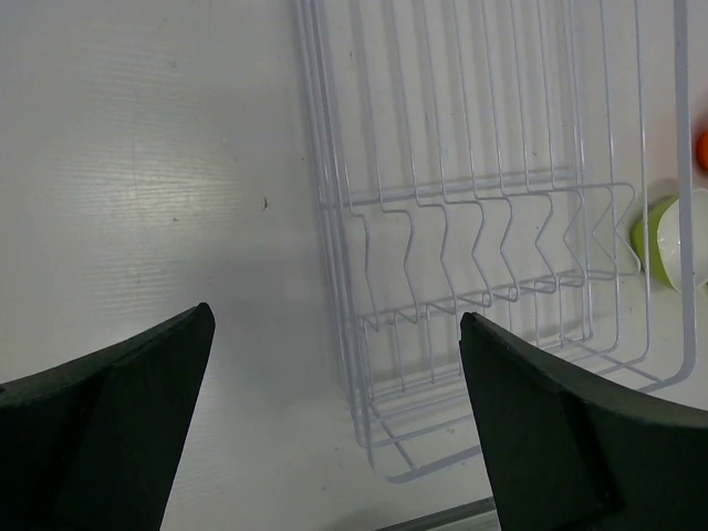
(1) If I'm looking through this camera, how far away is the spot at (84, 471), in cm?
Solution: The depth is 8.1 centimeters.
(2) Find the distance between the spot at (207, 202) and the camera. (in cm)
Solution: About 33.5 centimeters from the camera.
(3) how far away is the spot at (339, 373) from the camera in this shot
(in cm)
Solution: Roughly 38.4 centimeters from the viewpoint.
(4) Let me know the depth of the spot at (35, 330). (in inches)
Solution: Its depth is about 11.9 inches.
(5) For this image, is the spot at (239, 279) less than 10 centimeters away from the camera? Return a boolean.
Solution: False
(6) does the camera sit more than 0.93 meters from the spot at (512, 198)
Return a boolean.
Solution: False
